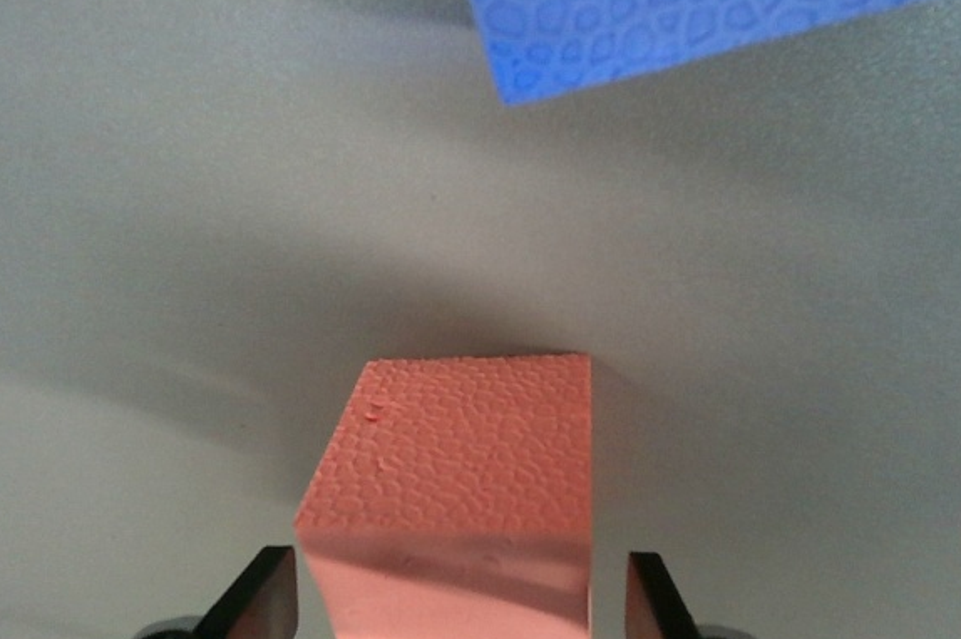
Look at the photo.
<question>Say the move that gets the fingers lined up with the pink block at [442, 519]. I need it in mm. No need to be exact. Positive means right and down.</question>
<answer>(-1, -32)</answer>
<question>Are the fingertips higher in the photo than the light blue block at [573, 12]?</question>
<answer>no</answer>
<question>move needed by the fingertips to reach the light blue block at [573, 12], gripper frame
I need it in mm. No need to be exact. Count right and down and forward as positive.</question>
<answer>(19, -108, -81)</answer>
